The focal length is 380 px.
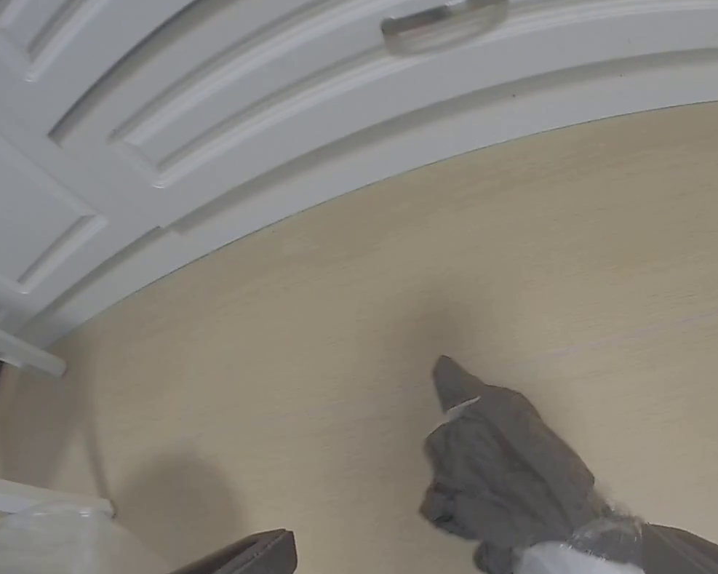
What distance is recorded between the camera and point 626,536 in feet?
0.440

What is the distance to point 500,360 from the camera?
0.279 m

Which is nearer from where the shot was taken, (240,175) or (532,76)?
(532,76)

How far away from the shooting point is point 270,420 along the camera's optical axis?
36.0cm

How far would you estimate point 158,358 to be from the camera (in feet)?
1.658

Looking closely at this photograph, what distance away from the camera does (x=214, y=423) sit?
395mm

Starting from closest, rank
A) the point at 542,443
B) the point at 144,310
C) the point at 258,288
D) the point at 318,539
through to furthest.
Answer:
the point at 542,443
the point at 318,539
the point at 258,288
the point at 144,310

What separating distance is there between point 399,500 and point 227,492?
0.623 feet

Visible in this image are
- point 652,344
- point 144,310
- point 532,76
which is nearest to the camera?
point 652,344

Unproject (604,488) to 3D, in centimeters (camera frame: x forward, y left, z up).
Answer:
(19.3, -16.0, -13.4)

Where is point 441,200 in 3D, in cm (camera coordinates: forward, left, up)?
(39.7, -8.5, 9.4)

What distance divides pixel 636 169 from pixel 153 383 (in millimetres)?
627

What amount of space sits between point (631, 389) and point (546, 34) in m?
0.313

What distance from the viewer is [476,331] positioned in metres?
0.302

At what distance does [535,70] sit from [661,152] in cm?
15.7

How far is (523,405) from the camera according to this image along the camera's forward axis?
0.186m

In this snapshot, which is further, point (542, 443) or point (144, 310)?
point (144, 310)

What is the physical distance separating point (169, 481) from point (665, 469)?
1.606 ft

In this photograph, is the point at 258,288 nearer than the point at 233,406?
No

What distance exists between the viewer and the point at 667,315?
0.228 metres

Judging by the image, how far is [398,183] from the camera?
1.445 feet

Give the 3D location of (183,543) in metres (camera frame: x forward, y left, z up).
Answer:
(0.343, 0.204, -0.258)

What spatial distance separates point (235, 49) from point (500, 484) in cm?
38.2
